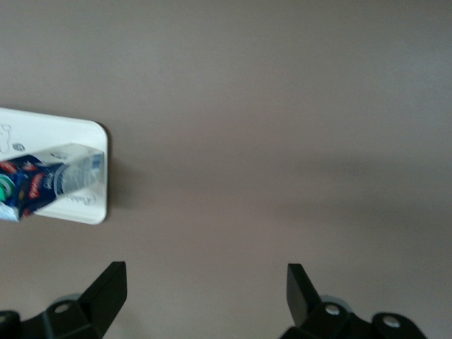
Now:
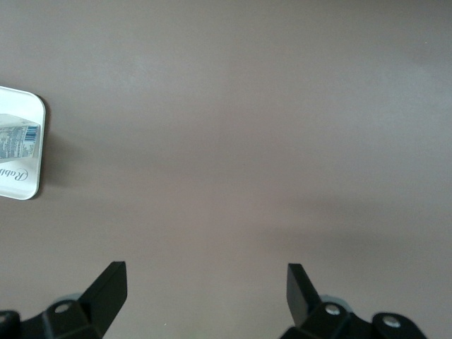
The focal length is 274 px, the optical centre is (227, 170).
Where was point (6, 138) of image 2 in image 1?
[77, 170]
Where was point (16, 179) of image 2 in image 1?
[86, 204]
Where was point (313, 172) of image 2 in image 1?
[388, 182]
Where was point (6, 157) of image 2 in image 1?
[77, 187]
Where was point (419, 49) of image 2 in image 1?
out of view
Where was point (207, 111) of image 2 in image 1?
[270, 125]
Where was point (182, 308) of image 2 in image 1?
[252, 321]
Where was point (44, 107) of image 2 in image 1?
[106, 134]
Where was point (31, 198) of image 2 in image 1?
[101, 221]
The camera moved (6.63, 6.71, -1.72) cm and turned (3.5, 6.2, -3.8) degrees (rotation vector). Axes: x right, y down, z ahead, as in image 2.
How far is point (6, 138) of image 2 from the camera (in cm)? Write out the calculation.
Match in image 1: (77, 170)
Lens distortion: small
Without the rotation = (77, 170) rotated by (-3.5, -6.2, 3.8) degrees = (36, 176)
Disparity in y = 176 - 138 = 38 px
Pixels from centre = 176 - 170 = 6 px
Depth = (focal length * move down - pixels from centre * move ahead) / disparity = (274 * 6.71 - 6 * (-1.72)) / 38 = (1838.54 - (-10.32)) / 38 = 1848.86 / 38 = 48.7 cm
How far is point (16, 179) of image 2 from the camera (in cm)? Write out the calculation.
Match in image 1: (86, 204)
Lens distortion: small
Without the rotation = (86, 204) rotated by (-3.5, -6.2, 3.8) degrees = (42, 213)
Disparity in y = 213 - 179 = 34 px
Pixels from centre = 213 - 170 = 43 px
Depth = (focal length * move down - pixels from centre * move ahead) / disparity = (274 * 6.71 - 43 * (-1.72)) / 34 = (1838.54 - (-73.96)) / 34 = 1912.5 / 34 = 56.2 cm
